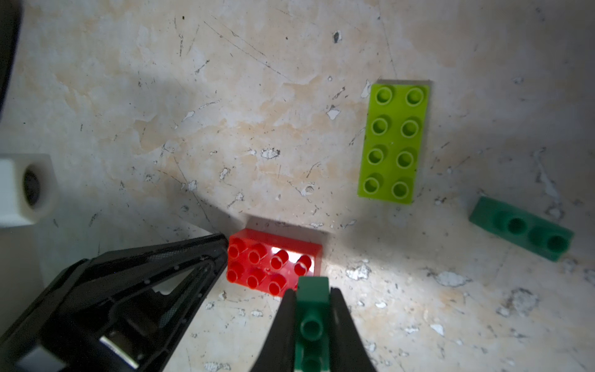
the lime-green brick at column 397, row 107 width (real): 3.0 centimetres.
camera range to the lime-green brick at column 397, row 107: 11.8 centimetres.
